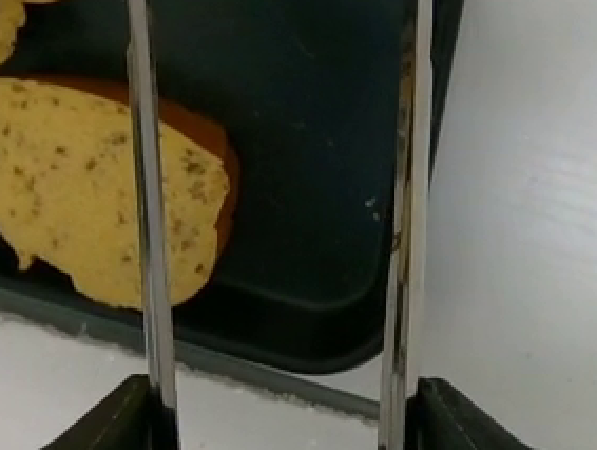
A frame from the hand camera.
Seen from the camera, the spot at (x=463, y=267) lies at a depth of 284 millimetres.
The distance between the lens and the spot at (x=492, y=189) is 269 millimetres.
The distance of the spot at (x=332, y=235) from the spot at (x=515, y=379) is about 83 millimetres.
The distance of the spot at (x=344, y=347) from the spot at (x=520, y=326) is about 61 millimetres.
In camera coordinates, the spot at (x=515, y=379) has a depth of 294 millimetres.
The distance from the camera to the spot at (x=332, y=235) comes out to 296 millimetres.
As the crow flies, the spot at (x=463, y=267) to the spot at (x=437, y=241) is 12 millimetres.
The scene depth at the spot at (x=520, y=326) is 286 millimetres.
